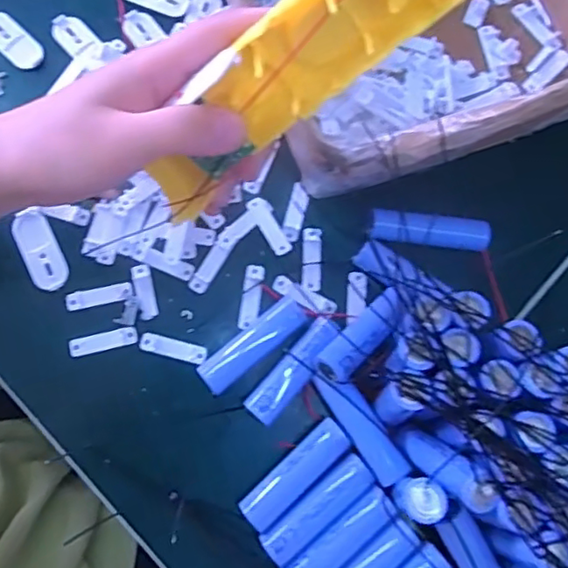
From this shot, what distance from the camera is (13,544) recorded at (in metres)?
0.401

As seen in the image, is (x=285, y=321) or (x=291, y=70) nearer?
(x=291, y=70)

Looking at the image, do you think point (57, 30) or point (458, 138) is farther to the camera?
point (57, 30)

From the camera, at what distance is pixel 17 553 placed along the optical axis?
1.312 ft

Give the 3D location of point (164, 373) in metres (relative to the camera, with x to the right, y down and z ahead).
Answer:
(-0.068, 0.049, 0.346)

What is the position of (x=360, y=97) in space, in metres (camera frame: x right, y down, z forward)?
(0.043, -0.106, 0.341)

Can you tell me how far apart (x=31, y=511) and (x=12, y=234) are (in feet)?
0.641

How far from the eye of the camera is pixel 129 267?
352mm

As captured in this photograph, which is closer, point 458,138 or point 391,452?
point 458,138

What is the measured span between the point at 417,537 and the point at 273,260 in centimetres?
16.0

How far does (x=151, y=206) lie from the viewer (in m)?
0.354

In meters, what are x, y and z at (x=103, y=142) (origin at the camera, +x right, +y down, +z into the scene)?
(-0.070, -0.055, 0.225)

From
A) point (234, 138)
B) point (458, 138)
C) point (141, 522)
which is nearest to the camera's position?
point (234, 138)

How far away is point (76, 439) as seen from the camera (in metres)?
0.336

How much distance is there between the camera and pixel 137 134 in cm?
22.5

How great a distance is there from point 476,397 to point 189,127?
17.7 centimetres

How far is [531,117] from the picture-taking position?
0.986 ft

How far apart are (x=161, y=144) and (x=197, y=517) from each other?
21.1 cm

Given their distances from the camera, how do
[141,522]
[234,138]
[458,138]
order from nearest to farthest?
[234,138]
[458,138]
[141,522]

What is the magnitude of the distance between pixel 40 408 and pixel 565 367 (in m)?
0.268

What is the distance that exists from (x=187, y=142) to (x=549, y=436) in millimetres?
208

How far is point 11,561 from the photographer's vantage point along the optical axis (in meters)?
0.395

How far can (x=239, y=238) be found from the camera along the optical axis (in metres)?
0.360
